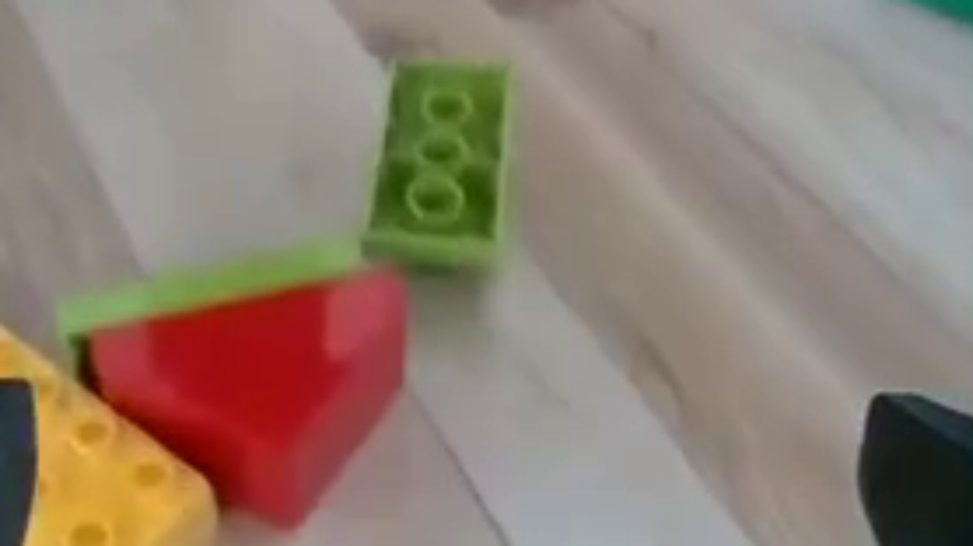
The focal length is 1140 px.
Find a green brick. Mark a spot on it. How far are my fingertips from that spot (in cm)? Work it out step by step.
Where the fingertips would meet: at (458, 432), depth ≈ 10.9 cm
Green brick: at (442, 166), depth ≈ 27.3 cm
Ahead = object depth − fingertip depth = 27.3 − 10.9 = 16.4 cm
Right of the fingertips ≈ 1.2 cm
Down from the fingertips ≈ -3.6 cm
Distance = √(ahead² + right² + down²) = √(16.4² + 1.2² + (-3.6)²) = 16.8 cm
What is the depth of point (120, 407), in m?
0.226
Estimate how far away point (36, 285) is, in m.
0.279
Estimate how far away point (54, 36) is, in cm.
34.3
